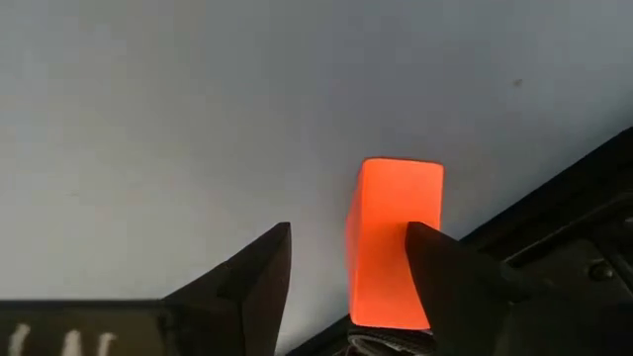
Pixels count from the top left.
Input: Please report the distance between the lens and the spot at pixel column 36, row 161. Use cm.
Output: 10.2 cm.
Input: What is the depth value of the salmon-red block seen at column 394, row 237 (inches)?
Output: 4.3 in.
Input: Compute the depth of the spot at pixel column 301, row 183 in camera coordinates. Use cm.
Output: 11.6 cm.
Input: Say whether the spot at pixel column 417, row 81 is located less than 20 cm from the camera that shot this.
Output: Yes.
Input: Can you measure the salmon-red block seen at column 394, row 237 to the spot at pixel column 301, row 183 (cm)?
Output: 3.7 cm.
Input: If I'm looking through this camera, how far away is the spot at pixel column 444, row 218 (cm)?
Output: 13.5 cm.
